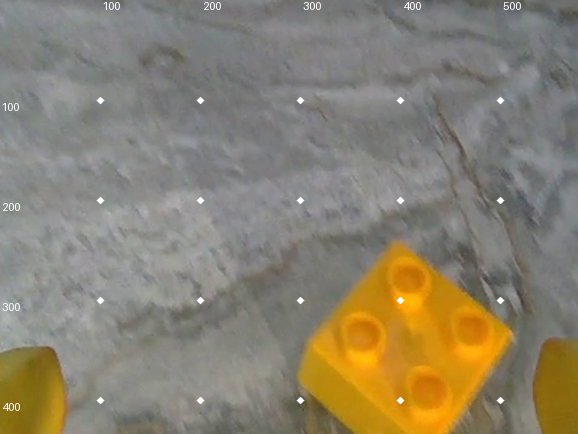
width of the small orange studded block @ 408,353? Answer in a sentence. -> A gripper closing on the small orange studded block @ 408,353 needs an opening of about 0.032 m.
